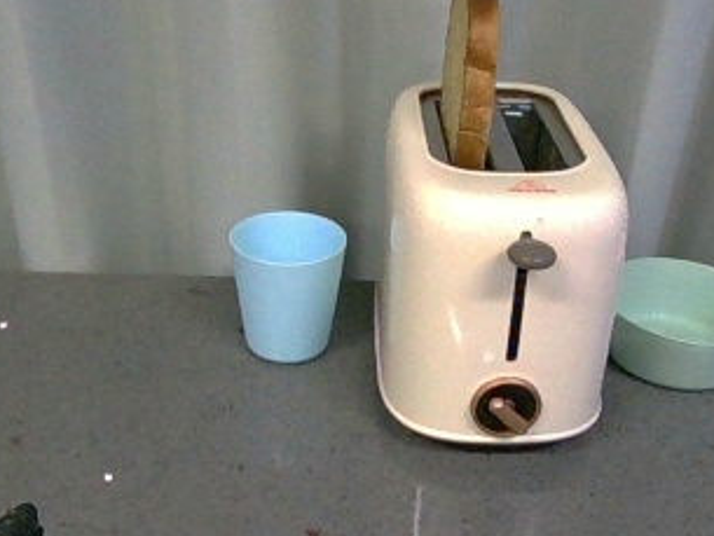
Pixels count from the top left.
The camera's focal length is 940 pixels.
Query: Can the hand, opened 20 cm, get around the toaster? Answer in JSON.
Result: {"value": true}
Query: camera to the toaster distance pls
I need it in cm. A rough figure will do. Answer in JSON.
Result: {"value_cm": 48}
